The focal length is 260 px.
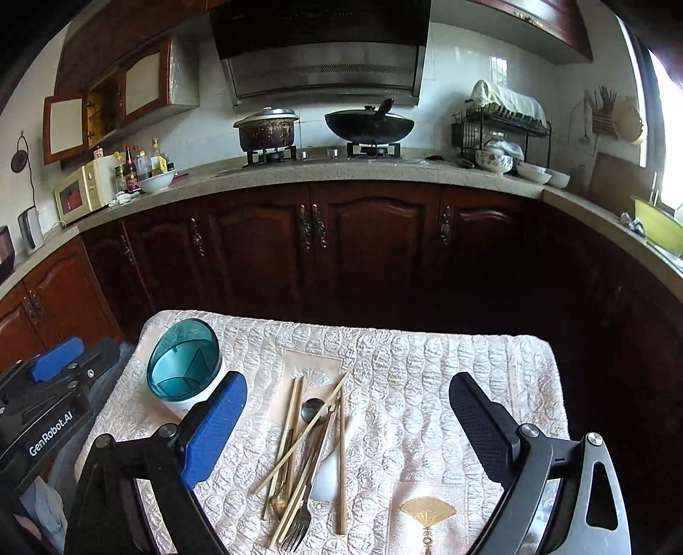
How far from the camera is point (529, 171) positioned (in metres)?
0.770

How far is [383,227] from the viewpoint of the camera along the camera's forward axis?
31.16 inches

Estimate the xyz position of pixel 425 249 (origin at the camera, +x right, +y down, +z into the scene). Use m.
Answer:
(0.265, -0.176, 0.827)

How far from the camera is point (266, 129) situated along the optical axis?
2.453 ft

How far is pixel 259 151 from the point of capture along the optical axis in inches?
35.50

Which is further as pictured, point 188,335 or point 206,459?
point 188,335

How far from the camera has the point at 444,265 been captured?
85.7 cm

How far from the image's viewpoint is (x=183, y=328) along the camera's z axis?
0.336 meters

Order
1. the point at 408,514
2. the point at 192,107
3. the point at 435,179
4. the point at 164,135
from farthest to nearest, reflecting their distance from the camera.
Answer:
the point at 164,135 > the point at 192,107 > the point at 435,179 > the point at 408,514

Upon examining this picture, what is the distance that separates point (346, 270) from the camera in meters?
0.883

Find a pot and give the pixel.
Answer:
[267,128]

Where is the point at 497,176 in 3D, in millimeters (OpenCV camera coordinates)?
(485, -406, 667)

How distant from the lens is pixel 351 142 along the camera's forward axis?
0.876 metres

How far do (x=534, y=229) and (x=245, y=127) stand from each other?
1.111 meters

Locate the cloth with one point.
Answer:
(444, 382)

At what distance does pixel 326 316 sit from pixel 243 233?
0.430 m

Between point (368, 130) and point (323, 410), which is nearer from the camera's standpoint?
point (323, 410)

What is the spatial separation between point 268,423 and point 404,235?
2.202 feet

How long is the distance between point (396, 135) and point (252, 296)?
79.9 cm
